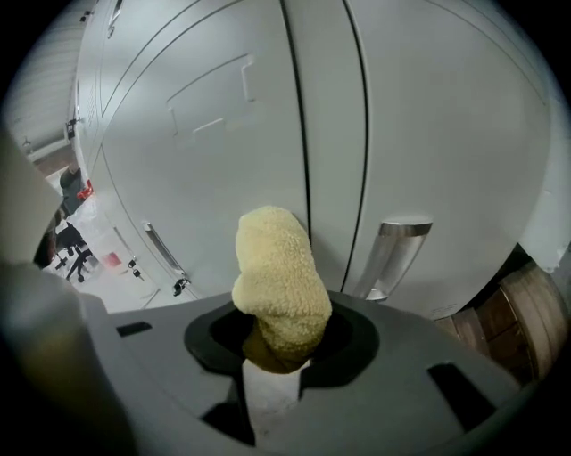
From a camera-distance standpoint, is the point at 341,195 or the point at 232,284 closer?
the point at 341,195

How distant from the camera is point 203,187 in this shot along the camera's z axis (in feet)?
0.288

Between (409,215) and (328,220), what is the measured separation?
53 mm

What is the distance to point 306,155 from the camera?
0.212 ft

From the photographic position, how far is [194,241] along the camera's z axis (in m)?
0.128

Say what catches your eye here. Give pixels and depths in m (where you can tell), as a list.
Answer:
- yellow cloth (278, 286): 0.059 m
- grey locker doors (428, 134)
- metal handle (393, 254): 0.086 m

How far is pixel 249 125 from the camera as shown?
2.39 inches

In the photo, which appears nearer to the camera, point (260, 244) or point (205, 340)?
point (205, 340)

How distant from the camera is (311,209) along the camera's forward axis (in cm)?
8.1

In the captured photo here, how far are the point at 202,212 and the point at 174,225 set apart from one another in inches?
2.24

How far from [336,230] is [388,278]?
0.077 metres

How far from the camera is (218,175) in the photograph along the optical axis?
0.264 ft

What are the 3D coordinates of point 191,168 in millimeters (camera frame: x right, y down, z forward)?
(-68, -41, 81)

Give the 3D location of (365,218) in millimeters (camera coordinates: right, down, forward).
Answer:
(49, -4, 76)

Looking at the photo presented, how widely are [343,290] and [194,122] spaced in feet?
0.603

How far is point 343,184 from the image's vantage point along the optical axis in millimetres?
69

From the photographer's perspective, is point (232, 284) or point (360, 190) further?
point (232, 284)

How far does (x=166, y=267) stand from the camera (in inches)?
8.23
